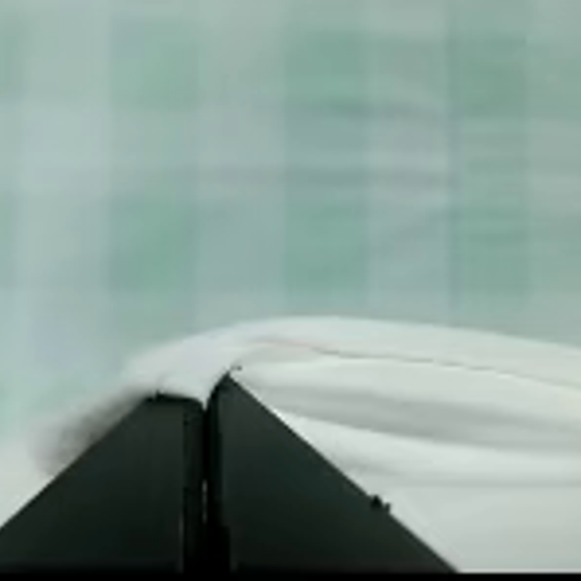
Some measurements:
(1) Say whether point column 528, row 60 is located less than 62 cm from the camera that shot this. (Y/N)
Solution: Y
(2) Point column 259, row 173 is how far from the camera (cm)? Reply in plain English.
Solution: The camera is 42.8 cm from point column 259, row 173.
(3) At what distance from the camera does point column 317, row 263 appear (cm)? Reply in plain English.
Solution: About 42.8 cm.
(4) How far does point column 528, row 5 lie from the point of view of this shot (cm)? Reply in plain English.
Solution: Somewhere near 46.4 cm.
